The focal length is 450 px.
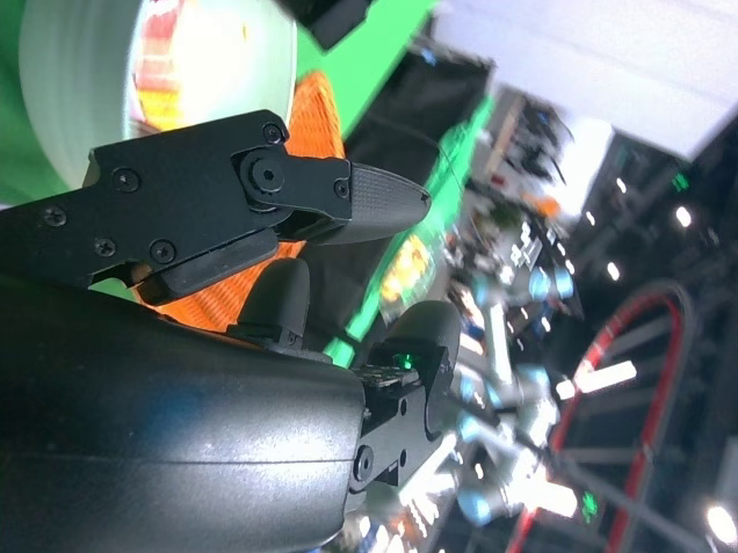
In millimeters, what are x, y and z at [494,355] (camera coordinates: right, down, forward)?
(454, 285, 1618)

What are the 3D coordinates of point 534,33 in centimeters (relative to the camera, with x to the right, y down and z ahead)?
(88.0, -129.7, 236.0)

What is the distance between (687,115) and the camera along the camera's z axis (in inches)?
90.65

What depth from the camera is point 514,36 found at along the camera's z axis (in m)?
2.420

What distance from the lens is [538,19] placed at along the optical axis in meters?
2.292

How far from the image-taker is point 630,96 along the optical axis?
236.4cm

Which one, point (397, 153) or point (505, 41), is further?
point (505, 41)

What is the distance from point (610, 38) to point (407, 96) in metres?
1.711

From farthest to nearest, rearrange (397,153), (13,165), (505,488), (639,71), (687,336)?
1. (687,336)
2. (639,71)
3. (505,488)
4. (397,153)
5. (13,165)

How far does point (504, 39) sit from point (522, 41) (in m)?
0.102

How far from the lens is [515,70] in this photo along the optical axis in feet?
8.430

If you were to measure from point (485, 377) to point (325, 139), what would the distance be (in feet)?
4.390

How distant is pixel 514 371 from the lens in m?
1.666

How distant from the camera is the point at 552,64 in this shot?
2435 millimetres

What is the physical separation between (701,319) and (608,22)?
2.471 metres

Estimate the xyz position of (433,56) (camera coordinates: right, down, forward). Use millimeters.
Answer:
(170, -584, 1183)

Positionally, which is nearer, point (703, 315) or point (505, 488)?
point (505, 488)

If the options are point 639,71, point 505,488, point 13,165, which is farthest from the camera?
point 639,71

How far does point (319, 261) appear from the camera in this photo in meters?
0.986

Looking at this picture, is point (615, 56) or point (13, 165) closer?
point (13, 165)

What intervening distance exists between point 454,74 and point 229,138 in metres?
1.210

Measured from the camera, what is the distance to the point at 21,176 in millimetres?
305

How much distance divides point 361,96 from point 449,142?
1.259 ft
